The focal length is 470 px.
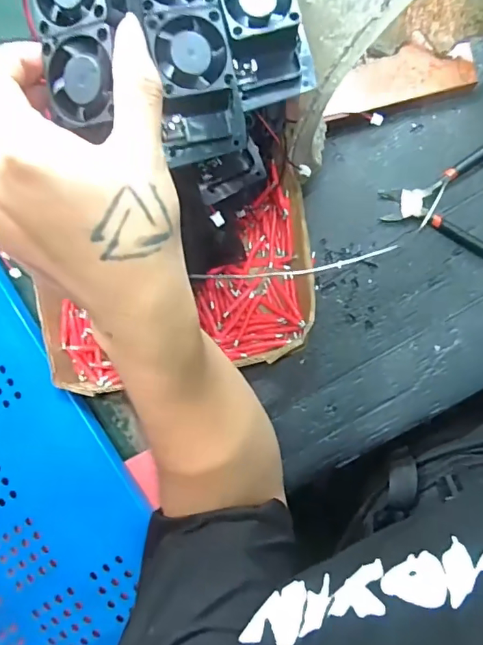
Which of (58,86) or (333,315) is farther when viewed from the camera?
(333,315)

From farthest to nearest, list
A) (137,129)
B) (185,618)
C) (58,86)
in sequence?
(185,618), (58,86), (137,129)

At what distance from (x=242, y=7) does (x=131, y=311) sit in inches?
7.01

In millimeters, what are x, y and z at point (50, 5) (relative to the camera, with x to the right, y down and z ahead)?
(-88, -147, 215)

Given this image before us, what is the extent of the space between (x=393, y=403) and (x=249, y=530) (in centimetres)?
17.4

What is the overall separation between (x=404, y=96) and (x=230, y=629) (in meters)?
0.41

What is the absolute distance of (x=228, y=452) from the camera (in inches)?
12.42

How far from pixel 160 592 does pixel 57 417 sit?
212mm

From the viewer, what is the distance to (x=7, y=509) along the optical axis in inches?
18.42

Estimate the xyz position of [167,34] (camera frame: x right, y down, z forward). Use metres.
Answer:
(-0.037, -0.147, 0.237)

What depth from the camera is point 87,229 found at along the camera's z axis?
19.6 centimetres

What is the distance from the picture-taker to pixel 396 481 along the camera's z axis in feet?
1.33

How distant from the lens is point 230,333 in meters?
0.41

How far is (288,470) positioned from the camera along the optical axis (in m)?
0.44

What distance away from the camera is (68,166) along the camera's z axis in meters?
0.19

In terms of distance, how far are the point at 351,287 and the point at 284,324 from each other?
0.229ft

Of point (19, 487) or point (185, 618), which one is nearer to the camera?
point (185, 618)

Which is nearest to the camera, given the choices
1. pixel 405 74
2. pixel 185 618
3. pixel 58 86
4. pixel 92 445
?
pixel 58 86

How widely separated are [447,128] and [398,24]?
95mm

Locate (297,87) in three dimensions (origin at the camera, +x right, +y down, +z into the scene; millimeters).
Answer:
(33, -137, 271)

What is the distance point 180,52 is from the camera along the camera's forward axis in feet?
0.78

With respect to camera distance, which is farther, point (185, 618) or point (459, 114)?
point (459, 114)

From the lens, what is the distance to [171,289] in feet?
0.72
